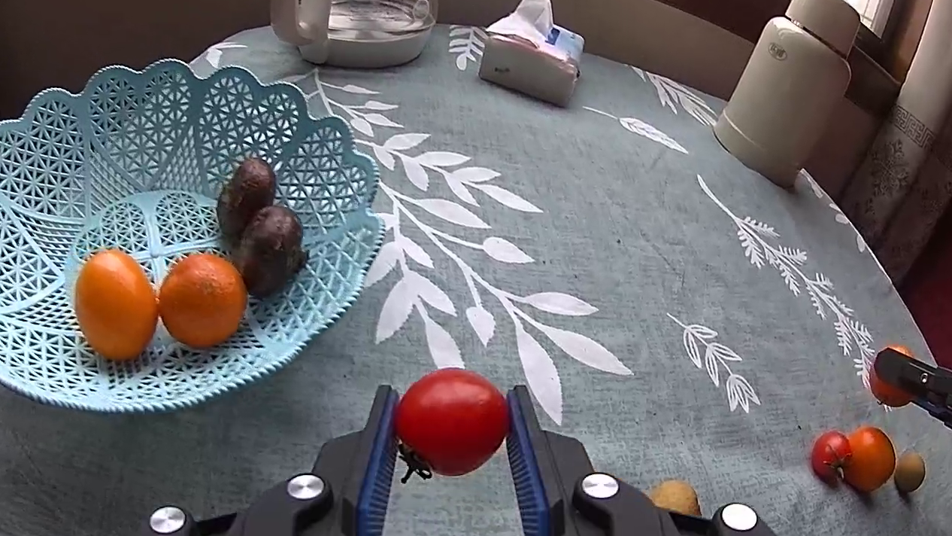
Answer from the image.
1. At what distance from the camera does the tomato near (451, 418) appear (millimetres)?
~106 mm
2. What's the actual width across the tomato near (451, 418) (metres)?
~0.026 m
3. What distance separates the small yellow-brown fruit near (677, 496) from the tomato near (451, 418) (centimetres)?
~11.2 cm
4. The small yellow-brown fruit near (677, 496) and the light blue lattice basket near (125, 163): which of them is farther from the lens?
the light blue lattice basket
